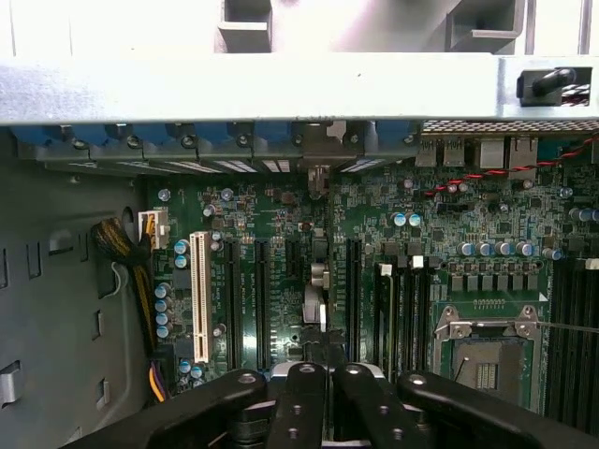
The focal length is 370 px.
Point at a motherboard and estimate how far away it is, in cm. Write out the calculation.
Location: (423, 266)
Edges: (154, 272), (592, 288)
Span in the image = sqrt((592 - 154)**2 + (288 - 272)**2) = 438 px
Real span ~ 30.0 cm
Distance from the camera = focal length * real span / span in the image = 370 * 30.0 / 438 = 25.3 cm
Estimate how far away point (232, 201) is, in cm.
24.7
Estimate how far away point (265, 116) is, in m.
0.096
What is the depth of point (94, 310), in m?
0.192
